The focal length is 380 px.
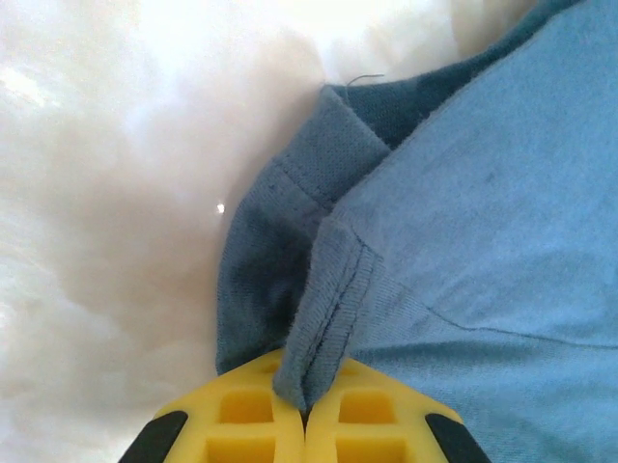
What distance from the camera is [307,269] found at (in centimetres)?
9.3

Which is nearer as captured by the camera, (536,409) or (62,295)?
(62,295)

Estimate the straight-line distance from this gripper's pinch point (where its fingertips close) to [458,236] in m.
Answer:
0.058

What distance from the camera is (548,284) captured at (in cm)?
12.9

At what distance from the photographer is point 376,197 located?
9.2cm

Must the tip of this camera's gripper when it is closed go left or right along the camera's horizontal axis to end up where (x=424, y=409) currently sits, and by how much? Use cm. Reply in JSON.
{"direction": "right", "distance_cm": 2.0}

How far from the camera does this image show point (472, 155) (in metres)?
0.106

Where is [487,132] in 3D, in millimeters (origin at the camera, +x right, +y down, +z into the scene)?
(52, -29, 106)

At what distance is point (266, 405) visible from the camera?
0.071m

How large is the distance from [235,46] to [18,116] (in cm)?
4.4

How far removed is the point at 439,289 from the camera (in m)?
0.112

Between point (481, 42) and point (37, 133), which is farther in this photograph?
point (481, 42)

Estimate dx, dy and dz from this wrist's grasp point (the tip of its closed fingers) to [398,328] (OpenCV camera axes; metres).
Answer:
(0.027, -0.007, 0.016)

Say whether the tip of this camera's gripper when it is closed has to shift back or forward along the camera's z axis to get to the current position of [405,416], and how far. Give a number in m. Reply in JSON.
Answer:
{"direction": "back", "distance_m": 0.030}

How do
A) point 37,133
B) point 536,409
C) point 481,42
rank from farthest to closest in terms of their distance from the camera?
point 536,409, point 481,42, point 37,133

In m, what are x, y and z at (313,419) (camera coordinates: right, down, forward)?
(0.002, 0.030, 0.062)

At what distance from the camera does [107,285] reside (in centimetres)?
8.1

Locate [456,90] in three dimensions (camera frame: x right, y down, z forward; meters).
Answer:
(0.042, -0.039, 0.102)

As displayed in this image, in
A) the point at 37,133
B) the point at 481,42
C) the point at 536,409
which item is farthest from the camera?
the point at 536,409

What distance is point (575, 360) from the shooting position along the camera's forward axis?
0.143m

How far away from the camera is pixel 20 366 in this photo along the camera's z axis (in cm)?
7.8

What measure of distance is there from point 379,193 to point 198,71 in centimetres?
4.9

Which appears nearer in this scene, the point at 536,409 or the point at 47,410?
the point at 47,410

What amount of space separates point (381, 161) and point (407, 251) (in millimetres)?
27

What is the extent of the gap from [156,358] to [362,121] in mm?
76

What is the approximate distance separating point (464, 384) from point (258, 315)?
0.078 m

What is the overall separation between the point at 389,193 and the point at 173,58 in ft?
0.189
